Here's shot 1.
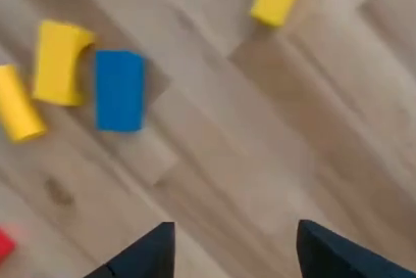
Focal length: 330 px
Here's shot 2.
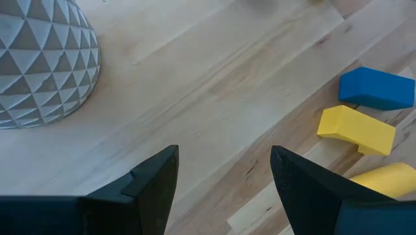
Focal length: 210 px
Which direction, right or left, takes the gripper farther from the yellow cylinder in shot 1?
right
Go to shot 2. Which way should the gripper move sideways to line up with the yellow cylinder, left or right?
right
